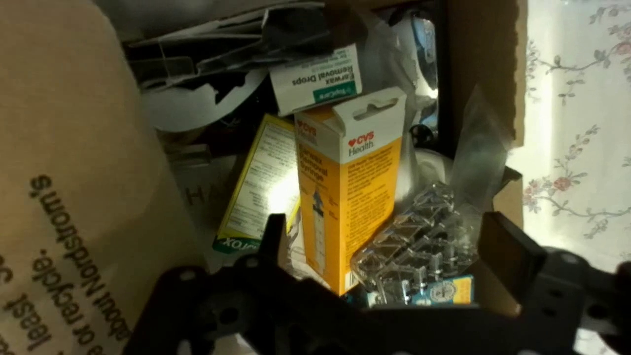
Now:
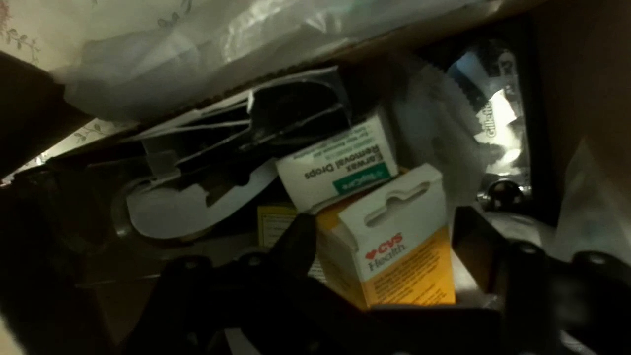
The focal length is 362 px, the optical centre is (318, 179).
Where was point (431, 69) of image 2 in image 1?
[383, 25]
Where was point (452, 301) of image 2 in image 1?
[388, 200]
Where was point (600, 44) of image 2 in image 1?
[492, 18]
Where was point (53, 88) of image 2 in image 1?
out of view
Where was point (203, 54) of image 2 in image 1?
out of view
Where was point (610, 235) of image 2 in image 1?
[490, 147]
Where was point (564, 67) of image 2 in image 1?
[467, 37]
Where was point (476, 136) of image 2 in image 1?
[411, 77]
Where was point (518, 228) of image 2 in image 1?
[430, 157]
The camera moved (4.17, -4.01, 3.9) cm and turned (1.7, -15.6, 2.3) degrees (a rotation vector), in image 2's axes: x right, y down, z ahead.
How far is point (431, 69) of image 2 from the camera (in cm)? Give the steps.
Match in image 1: (383, 25)
Lens distortion: small
With the camera's turn undone = (383, 25) rotated by (-1.7, 15.6, -2.3) degrees = (484, 20)
Shift in x = 484 − 431 = 53 px
Pixels from centre = 484 − 318 = 166 px
Depth = (focal length × move right − pixels from centre × move ahead) / shift = (362 × 4.17 − 166 × 3.9) / 53 = (1509.54 − 647.4) / 53 = 862.14 / 53 = 16.3 cm
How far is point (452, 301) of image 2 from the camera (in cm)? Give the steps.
Match in image 1: (388, 200)
Lens distortion: small
With the camera's turn undone = (388, 200) rotated by (-1.7, 15.6, -2.3) degrees = (500, 208)
Shift in y = 208 − 301 = -93 px
Pixels from centre = 208 − 179 = 29 px
Depth = (focal length × move down − pixels from centre × move ahead) / shift = (362 × (-4.01) − 29 × 3.9) / (-93) = (-1451.62 − 113.1) / (-93) = -1564.72 / (-93) = 16.8 cm
